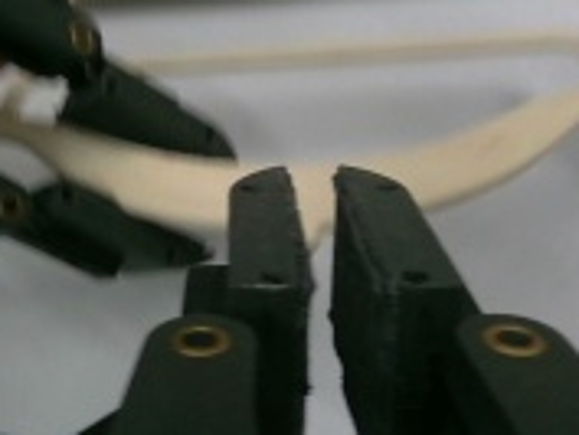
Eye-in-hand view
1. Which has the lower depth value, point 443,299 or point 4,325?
point 443,299
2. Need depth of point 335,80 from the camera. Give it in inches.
8.1
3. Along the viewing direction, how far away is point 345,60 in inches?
8.2
